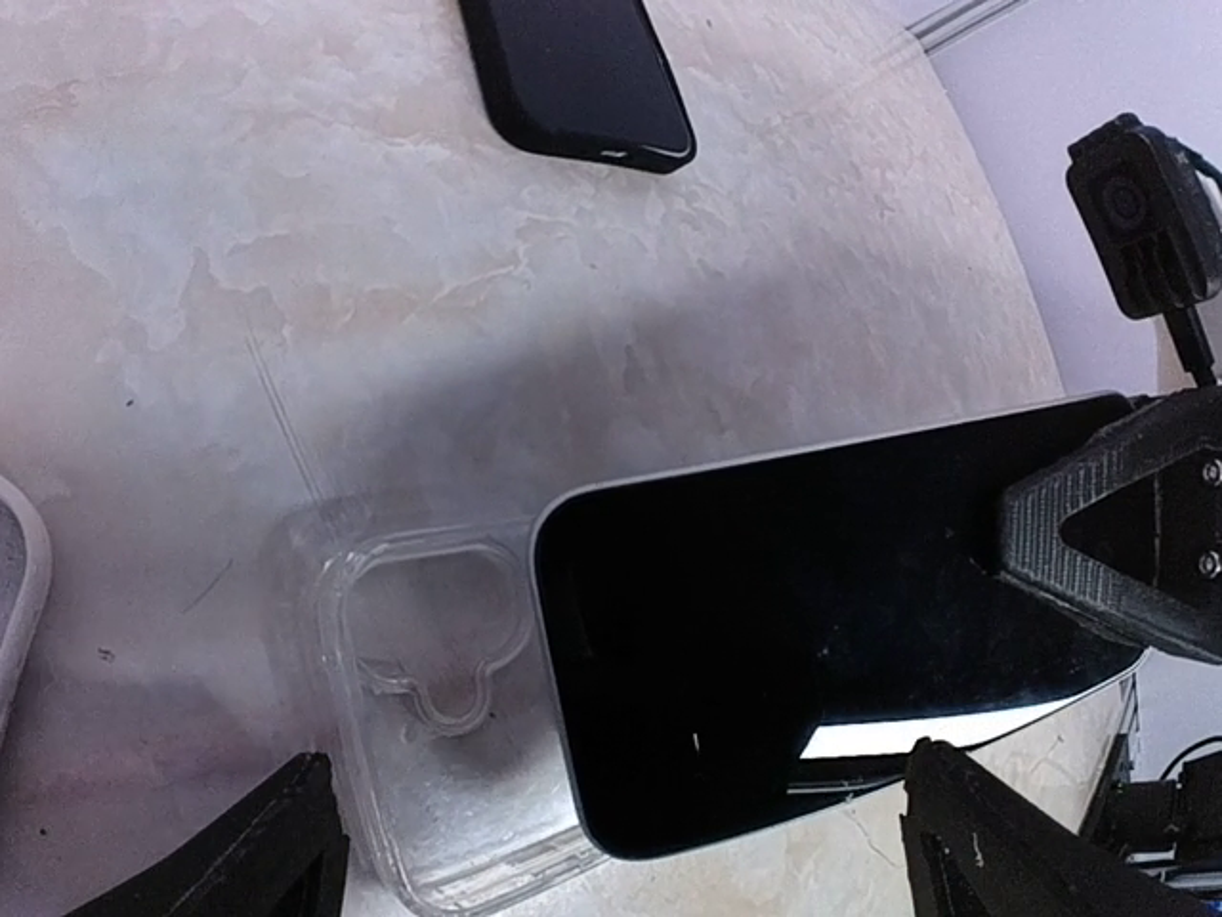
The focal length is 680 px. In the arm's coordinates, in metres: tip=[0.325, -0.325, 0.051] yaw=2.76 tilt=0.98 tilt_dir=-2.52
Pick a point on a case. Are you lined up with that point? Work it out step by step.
Case: pixel (413, 736)
Where the gripper would land if lowered straight down: (566, 782)
Offset right in the image ≈ -0.017 m
Offset up in the image ≈ 0.006 m
Image right, in the arm's axes = (cos(yaw), sin(yaw)) = (cos(2.76), sin(2.76)) = (-0.928, 0.372)
Image up, in the arm's axes = (-sin(yaw), cos(yaw)) = (-0.372, -0.928)
Move = offset right × image right + offset up × image up = -0.017 × (-0.928, 0.372) + 0.006 × (-0.372, -0.928) = (0.014, -0.012) m
Target = tip + move = (0.325, -0.325) + (0.014, -0.012) = (0.339, -0.337) m
Length of the move = √(0.014² + (-0.012)²) = 0.018 m
Lined up (within 0.02 m)? 0.018 < 0.02, so yes
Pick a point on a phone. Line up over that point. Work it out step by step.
Phone: pixel (820, 629)
Where the gripper would land if lowered straight down: (566, 782)
Offset right in the image ≈ 0.035 m
Offset up in the image ≈ 0.026 m
Image right, in the arm's axes = (cos(yaw), sin(yaw)) = (cos(2.76), sin(2.76)) = (-0.928, 0.372)
Image up, in the arm's axes = (-sin(yaw), cos(yaw)) = (-0.372, -0.928)
Move = offset right × image right + offset up × image up = 0.035 × (-0.928, 0.372) + 0.026 × (-0.372, -0.928) = (-0.042, -0.011) m
Target = tip + move = (0.325, -0.325) + (-0.042, -0.011) = (0.283, -0.336) m
Length of the move = √((-0.042)² + (-0.011)²) = 0.043 m
Lined up already (within 0.02 m)? 0.043 ≥ 0.02, so no
